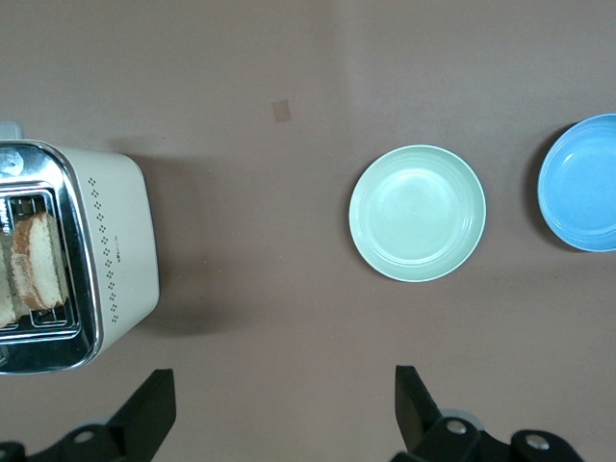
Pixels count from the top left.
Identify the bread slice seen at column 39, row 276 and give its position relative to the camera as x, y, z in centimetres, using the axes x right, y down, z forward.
(-27.5, 4.2, 37.5)

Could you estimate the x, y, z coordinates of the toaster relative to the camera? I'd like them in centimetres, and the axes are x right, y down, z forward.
(-24.0, -4.9, 40.3)

